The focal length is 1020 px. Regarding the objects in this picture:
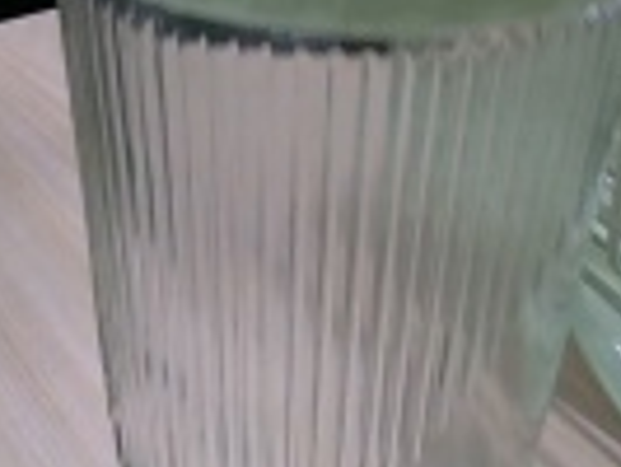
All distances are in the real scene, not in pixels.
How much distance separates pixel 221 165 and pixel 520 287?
4.4 centimetres

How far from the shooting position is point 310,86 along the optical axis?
0.108 metres

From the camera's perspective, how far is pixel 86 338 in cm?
33.1

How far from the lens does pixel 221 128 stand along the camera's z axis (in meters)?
0.114

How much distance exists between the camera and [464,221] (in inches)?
4.77

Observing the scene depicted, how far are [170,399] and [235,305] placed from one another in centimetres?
2.4

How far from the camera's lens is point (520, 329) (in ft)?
0.456

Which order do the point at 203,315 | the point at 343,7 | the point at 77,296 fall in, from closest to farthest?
the point at 343,7 → the point at 203,315 → the point at 77,296

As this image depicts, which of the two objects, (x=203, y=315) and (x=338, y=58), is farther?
(x=203, y=315)

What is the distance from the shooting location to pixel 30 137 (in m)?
0.419

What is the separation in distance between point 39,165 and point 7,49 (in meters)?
0.101

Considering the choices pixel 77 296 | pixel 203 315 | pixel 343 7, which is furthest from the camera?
pixel 77 296

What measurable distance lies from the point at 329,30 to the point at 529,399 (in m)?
0.074

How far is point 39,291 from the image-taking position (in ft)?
1.139

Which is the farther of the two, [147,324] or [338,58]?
[147,324]

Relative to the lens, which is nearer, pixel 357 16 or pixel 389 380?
pixel 357 16

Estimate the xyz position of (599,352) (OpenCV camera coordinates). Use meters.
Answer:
(0.089, 0.036, 0.313)

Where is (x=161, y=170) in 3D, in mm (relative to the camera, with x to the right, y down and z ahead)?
(-18, -8, 121)

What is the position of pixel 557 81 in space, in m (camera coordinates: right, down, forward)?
(0.028, -0.017, 0.114)

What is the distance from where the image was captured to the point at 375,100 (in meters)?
0.109

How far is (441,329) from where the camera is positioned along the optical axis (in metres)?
0.130

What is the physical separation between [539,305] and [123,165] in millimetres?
59
